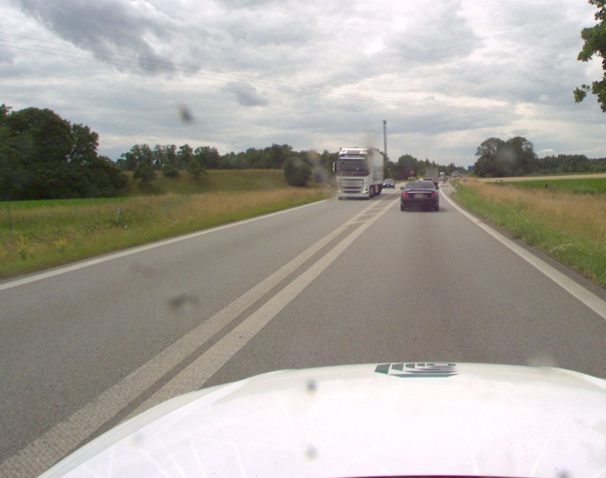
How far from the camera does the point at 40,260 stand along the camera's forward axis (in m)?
10.5

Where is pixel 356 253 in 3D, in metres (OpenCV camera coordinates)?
(1.12, 0.29, 9.99)

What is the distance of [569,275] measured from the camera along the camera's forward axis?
6965 mm

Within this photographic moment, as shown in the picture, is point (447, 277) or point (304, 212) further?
point (304, 212)

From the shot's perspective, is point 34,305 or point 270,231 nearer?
point 34,305

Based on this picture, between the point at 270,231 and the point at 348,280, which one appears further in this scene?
the point at 270,231

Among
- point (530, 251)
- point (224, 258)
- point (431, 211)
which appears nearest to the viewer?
point (530, 251)

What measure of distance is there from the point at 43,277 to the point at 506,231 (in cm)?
1024

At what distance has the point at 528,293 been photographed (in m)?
6.10

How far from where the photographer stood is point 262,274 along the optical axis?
27.3 ft

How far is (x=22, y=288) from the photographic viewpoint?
27.5ft

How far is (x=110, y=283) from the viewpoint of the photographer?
8.44 meters

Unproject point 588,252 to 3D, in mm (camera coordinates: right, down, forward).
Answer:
(4618, 262, 7355)

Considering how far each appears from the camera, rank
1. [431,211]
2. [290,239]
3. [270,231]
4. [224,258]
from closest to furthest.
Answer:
[224,258] → [290,239] → [270,231] → [431,211]

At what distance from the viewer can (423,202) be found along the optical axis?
21.4 metres

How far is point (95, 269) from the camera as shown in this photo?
9.88m

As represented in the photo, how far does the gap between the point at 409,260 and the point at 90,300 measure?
4.88m

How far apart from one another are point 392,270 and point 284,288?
75.3 inches

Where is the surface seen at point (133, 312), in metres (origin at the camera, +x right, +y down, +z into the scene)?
(-1.86, 0.80, 6.42)

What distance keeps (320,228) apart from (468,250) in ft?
21.7

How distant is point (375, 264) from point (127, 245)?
6.70m

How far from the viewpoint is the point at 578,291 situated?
6.04 metres

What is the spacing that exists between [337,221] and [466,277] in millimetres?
11102
